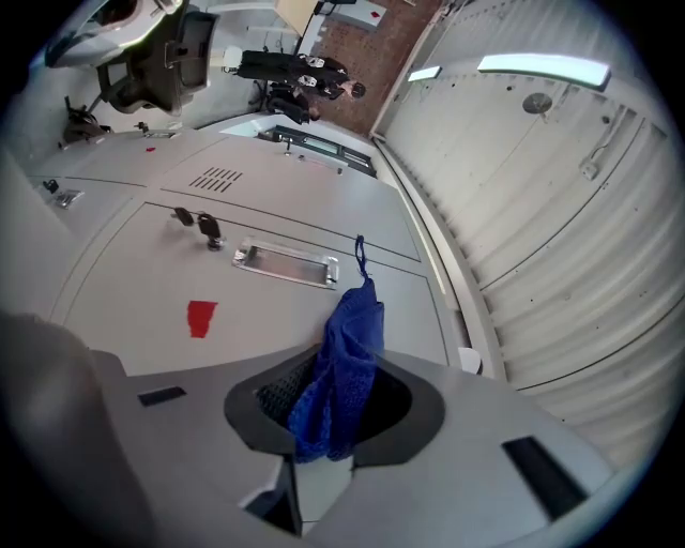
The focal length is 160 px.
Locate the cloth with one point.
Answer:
(344, 360)

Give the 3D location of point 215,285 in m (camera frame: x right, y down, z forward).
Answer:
(-0.108, 0.014, 0.118)

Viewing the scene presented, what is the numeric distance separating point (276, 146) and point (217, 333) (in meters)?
0.419

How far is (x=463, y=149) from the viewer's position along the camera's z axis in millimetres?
1192

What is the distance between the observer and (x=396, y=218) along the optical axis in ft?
1.004

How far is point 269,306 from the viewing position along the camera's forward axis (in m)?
0.128

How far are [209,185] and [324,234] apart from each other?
185 mm

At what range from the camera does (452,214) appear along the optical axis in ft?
4.397

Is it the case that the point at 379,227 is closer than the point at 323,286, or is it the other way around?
the point at 323,286

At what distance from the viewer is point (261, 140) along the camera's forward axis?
0.319m

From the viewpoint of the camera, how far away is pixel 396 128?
268.1cm

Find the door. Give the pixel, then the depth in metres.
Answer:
[268,320], 0.121 metres

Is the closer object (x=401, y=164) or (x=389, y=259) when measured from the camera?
(x=389, y=259)

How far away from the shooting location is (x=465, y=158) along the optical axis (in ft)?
3.889

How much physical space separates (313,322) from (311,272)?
52 millimetres

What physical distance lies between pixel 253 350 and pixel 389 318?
0.133 m

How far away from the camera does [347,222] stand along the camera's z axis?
23.6 cm

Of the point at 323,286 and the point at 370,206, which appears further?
the point at 370,206

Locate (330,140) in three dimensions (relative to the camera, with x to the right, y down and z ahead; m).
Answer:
(-0.238, -2.781, 2.956)
